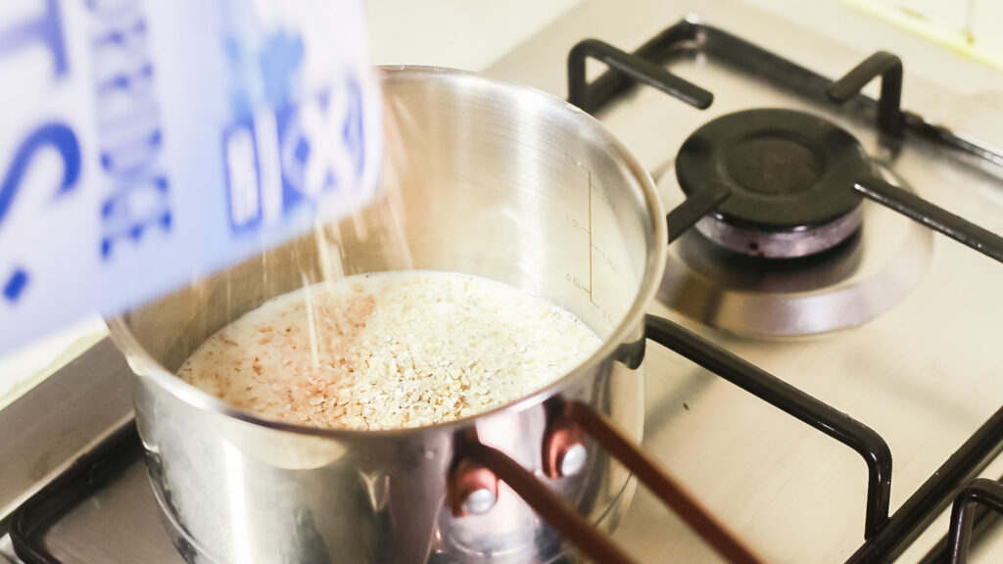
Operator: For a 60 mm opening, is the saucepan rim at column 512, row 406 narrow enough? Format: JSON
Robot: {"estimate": false}
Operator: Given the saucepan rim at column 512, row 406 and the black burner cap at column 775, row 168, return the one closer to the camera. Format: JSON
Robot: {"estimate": "saucepan rim"}
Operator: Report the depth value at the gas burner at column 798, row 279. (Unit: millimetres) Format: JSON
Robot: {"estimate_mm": 687}
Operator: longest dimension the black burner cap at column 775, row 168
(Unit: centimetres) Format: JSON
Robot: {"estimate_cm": 6.9}
